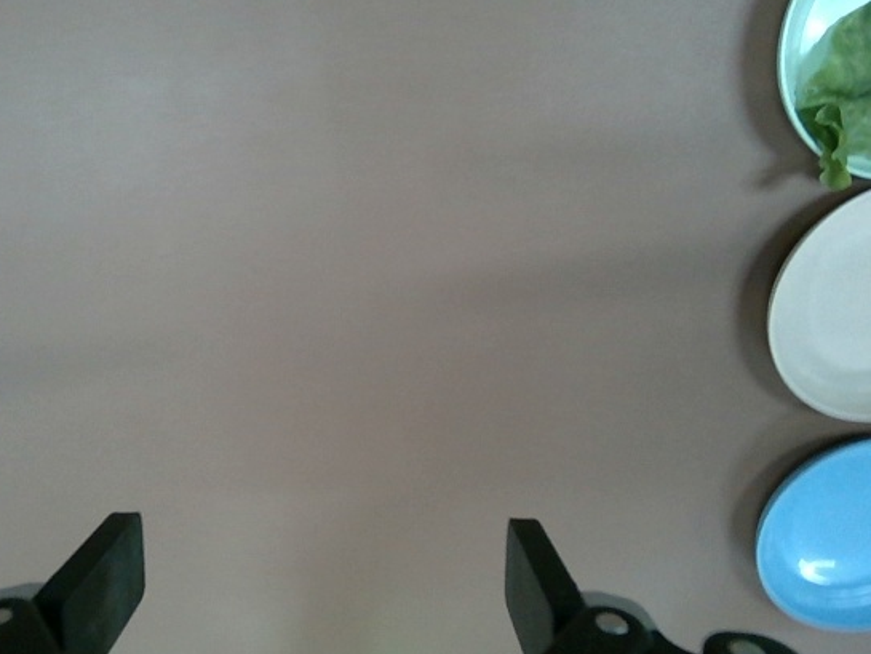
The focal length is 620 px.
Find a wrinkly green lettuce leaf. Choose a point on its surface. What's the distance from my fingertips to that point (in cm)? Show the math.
Where the fingertips would meet: at (325, 548), depth ~ 16.4 cm
Wrinkly green lettuce leaf: at (833, 99), depth ~ 45.0 cm
Ahead = object depth - fingertip depth = 45.0 - 16.4 = 28.6 cm
Right of the fingertips ~ 35.4 cm
Down from the fingertips ~ -21.9 cm
Straight-line distance = sqrt(ahead**2 + right**2 + down**2) = sqrt(28.6**2 + 35.4**2 + (-21.9)**2) = 50.5 cm
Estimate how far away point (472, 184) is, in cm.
48.5
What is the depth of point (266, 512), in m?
0.571
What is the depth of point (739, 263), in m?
0.498
